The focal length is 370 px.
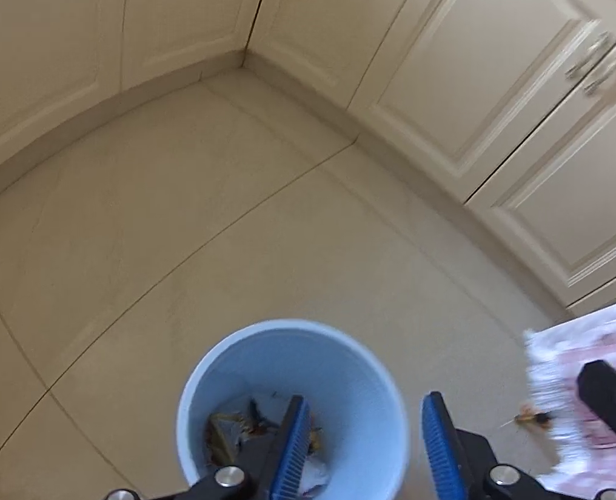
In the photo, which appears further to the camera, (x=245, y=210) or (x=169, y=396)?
(x=245, y=210)

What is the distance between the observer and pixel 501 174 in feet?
2.62

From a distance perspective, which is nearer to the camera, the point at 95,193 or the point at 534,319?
the point at 95,193

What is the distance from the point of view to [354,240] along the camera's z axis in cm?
85.0

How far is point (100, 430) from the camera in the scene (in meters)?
0.49

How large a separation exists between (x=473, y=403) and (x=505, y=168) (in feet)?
1.80

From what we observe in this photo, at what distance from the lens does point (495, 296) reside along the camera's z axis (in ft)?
2.91

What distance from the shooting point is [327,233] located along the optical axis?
83.9cm

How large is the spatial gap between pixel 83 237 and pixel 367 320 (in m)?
0.61

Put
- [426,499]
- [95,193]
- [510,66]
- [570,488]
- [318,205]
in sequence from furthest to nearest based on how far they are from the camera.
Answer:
[318,205] > [95,193] > [510,66] > [426,499] > [570,488]

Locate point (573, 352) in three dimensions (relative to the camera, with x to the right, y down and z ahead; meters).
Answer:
(0.220, 0.079, 0.246)

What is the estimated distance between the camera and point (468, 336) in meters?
0.79

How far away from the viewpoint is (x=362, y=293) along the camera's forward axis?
773 millimetres

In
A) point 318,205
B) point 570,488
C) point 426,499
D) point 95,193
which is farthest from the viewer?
point 318,205

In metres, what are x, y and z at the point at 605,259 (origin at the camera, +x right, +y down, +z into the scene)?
(0.710, -0.009, 0.698)

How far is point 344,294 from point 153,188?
481 mm

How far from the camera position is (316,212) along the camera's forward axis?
0.86 metres

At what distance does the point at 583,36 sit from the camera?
496mm

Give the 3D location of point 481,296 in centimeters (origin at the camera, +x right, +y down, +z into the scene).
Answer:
(44.0, 11.0, 87.4)

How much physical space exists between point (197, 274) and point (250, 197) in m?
0.23

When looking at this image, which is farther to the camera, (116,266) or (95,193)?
(95,193)

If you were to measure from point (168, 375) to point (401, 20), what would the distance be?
0.88 m

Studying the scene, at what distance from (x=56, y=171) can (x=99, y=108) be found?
7.36 inches
